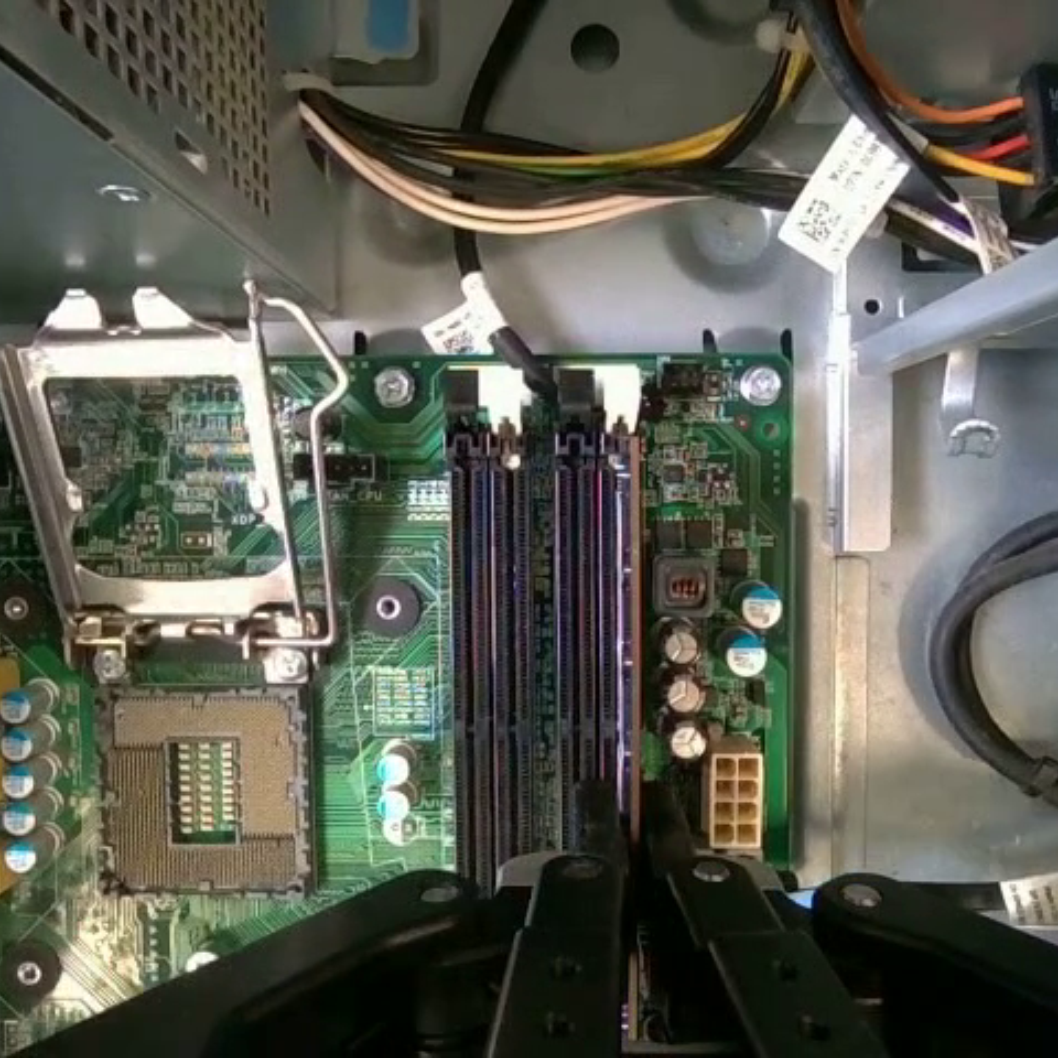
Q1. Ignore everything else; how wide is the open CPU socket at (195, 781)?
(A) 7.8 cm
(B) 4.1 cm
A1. B

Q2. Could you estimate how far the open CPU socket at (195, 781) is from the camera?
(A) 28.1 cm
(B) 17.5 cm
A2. B

